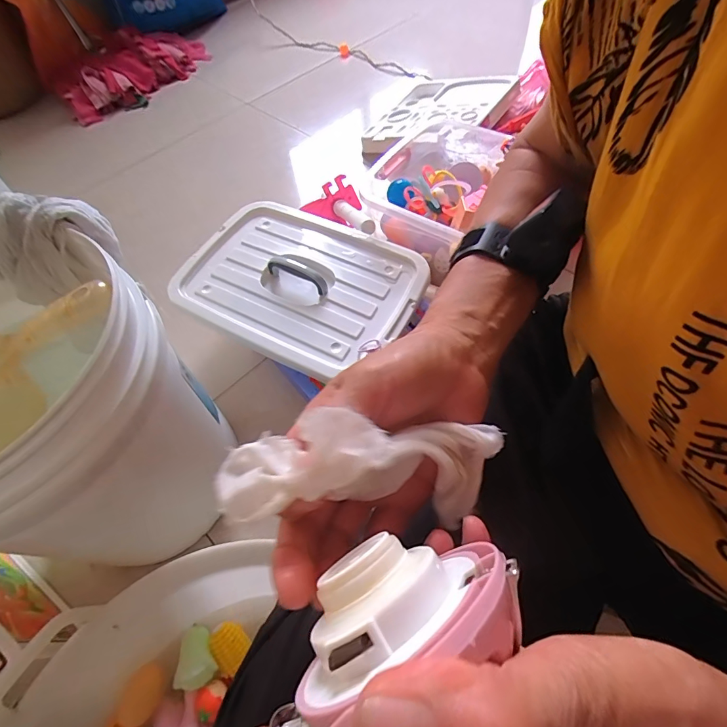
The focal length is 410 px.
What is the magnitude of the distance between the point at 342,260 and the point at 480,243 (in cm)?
46.4

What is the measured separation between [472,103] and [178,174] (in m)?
0.760

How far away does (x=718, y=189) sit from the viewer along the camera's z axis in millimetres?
147

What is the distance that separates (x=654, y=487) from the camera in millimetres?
222

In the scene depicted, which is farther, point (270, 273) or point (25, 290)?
point (270, 273)

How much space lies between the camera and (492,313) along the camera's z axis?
0.249m

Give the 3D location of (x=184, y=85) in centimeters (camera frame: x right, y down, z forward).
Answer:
(-51.9, -80.4, 118.1)

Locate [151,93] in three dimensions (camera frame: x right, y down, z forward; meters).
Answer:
(-0.615, -0.783, 1.184)

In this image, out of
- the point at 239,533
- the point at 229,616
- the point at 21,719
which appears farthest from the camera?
the point at 239,533

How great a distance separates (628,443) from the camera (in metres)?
0.237

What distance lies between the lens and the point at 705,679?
4.40 inches

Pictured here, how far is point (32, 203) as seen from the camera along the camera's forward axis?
392mm

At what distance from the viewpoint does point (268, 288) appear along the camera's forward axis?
696 millimetres

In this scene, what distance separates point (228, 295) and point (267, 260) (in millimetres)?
89

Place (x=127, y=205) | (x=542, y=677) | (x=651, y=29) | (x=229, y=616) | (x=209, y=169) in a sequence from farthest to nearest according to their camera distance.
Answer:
(x=209, y=169)
(x=127, y=205)
(x=229, y=616)
(x=651, y=29)
(x=542, y=677)

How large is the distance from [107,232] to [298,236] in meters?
0.351

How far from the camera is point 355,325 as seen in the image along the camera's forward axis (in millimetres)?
643

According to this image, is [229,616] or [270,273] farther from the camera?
[270,273]

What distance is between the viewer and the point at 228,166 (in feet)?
3.557

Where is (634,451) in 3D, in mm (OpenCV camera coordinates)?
(155, 51, 234)

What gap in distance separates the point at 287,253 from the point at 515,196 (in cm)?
48.7

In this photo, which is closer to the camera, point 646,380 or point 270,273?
point 646,380

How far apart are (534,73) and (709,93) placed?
118.0 cm
